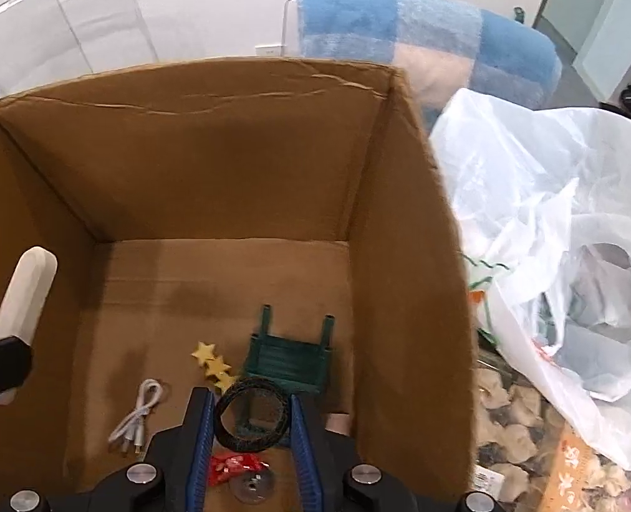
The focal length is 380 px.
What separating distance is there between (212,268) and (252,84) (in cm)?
19.6

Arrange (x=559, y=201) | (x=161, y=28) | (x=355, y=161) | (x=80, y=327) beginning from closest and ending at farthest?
(x=355, y=161), (x=80, y=327), (x=559, y=201), (x=161, y=28)

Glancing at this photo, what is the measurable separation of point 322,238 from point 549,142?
11.44 inches

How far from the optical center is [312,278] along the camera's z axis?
1.165 ft

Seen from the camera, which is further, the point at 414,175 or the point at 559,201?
the point at 559,201

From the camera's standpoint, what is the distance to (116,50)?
90.1cm

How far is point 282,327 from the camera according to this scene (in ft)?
1.089

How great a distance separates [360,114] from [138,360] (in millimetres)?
272

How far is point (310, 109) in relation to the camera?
0.224m

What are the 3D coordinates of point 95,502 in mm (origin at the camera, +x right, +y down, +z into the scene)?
(-42, 48, 55)

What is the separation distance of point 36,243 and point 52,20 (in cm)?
95.4

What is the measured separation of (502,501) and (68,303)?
44.1 centimetres

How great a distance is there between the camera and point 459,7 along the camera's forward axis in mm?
447

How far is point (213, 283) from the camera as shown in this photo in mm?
346

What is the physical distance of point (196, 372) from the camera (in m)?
0.308

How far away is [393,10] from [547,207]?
322 millimetres

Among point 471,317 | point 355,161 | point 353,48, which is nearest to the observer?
point 471,317

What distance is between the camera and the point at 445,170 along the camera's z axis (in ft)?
1.187

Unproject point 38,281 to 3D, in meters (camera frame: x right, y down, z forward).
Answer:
(-0.097, 0.007, 0.110)

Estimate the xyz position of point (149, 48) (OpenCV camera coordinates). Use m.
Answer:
(-0.371, -0.521, 0.774)

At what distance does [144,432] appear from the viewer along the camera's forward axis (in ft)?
0.914

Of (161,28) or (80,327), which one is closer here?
(80,327)

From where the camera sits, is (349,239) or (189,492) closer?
(189,492)
